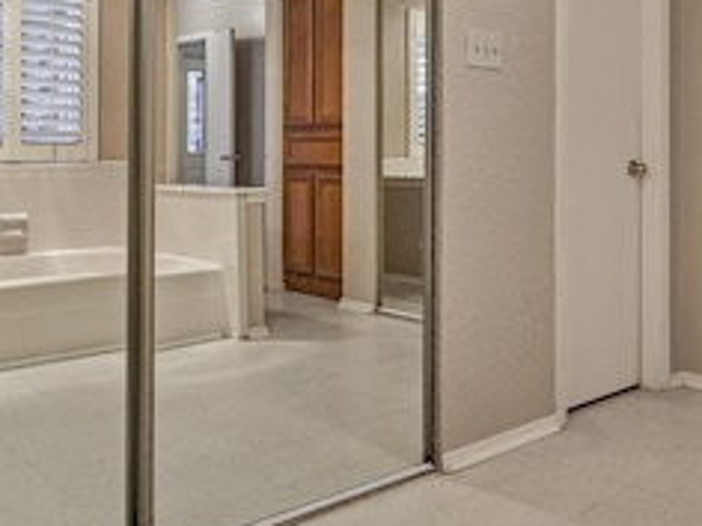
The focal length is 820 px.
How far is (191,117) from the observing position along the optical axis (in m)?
2.49

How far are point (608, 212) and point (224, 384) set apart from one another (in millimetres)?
1769

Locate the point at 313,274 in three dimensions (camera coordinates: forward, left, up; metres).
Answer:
(3.04, 0.12, -0.03)

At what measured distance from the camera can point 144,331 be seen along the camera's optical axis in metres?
2.34

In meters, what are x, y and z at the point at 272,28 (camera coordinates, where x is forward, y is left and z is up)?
(2.74, 0.26, 0.80)

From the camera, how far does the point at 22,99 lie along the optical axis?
2.51 meters

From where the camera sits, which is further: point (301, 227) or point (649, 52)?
point (649, 52)

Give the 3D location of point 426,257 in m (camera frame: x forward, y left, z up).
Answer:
(2.88, -0.28, 0.03)

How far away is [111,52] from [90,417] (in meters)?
1.11

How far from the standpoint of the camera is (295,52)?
283 centimetres

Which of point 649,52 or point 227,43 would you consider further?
point 649,52

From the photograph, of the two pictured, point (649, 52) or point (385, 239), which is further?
point (649, 52)

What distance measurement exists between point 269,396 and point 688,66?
7.80 ft

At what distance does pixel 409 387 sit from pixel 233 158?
3.33ft

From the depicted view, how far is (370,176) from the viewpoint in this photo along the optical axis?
9.52 ft

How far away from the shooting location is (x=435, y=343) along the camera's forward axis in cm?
290

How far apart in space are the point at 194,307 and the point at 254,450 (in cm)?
62

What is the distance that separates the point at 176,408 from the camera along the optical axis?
264 cm

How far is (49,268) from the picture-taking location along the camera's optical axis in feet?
8.86

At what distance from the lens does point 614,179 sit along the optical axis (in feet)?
11.6

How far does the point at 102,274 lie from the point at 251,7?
940 mm
